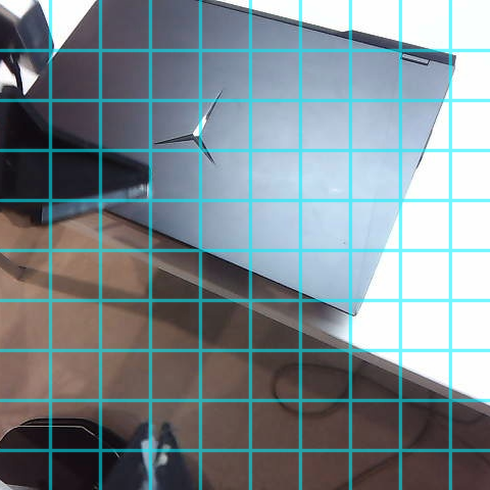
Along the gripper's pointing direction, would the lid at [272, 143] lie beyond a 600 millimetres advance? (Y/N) N
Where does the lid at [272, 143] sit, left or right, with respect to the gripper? right
